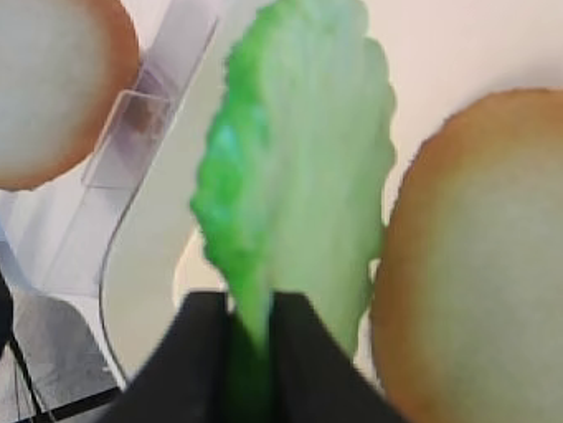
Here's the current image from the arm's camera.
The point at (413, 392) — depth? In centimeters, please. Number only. 19.4
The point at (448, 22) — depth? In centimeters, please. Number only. 21.1
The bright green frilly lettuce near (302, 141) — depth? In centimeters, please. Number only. 13.2
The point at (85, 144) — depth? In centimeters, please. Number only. 31.2
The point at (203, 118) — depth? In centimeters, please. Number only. 26.2
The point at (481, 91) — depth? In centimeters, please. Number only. 20.3
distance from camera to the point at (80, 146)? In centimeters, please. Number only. 31.1
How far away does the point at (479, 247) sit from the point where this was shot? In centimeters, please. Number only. 18.6
